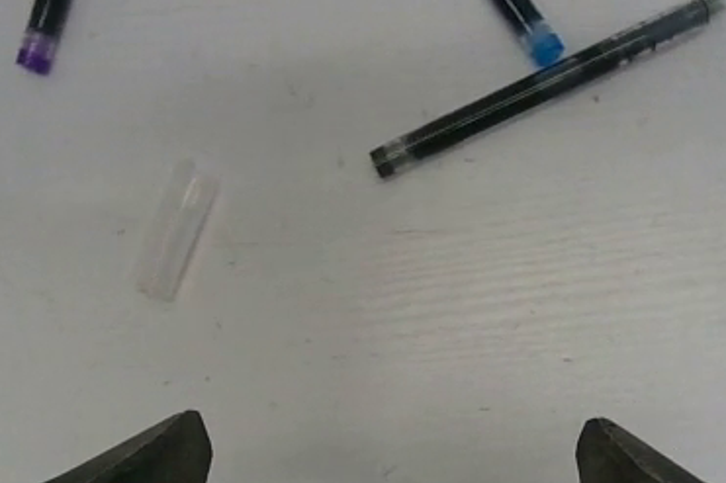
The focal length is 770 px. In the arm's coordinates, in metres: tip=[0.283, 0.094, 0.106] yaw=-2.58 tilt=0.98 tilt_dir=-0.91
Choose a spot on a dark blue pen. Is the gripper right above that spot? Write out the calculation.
Dark blue pen: pixel (533, 32)
Where the gripper would land: (443, 428)
Offset right in the image ≈ 0.028 m
Offset up in the image ≈ 0.121 m
Image right, in the arm's axes = (cos(yaw), sin(yaw)) = (cos(-2.58), sin(-2.58)) = (-0.846, -0.533)
Image up, in the arm's axes = (-sin(yaw), cos(yaw)) = (0.533, -0.846)
Move = offset right × image right + offset up × image up = 0.028 × (-0.846, -0.533) + 0.121 × (0.533, -0.846) = (0.041, -0.117) m
Goal = tip + move = (0.283, 0.094) + (0.041, -0.117) = (0.324, -0.023) m
Distance to move = √(0.041² + (-0.117)²) = 0.124 m
Lined up (within 0.02 m)? 0.124 ≥ 0.02, so no
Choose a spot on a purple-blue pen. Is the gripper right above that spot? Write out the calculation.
Purple-blue pen: pixel (45, 22)
Where the gripper would land: (443, 428)
Offset right in the image ≈ -0.132 m
Offset up in the image ≈ 0.132 m
Image right, in the arm's axes = (cos(yaw), sin(yaw)) = (cos(-2.58), sin(-2.58)) = (-0.846, -0.533)
Image up, in the arm's axes = (-sin(yaw), cos(yaw)) = (0.533, -0.846)
Move = offset right × image right + offset up × image up = -0.132 × (-0.846, -0.533) + 0.132 × (0.533, -0.846) = (0.182, -0.041) m
Goal = tip + move = (0.283, 0.094) + (0.182, -0.041) = (0.465, 0.053) m
Distance to move = √(0.182² + (-0.041)²) = 0.187 m
Lined up (within 0.02 m)? 0.187 ≥ 0.02, so no
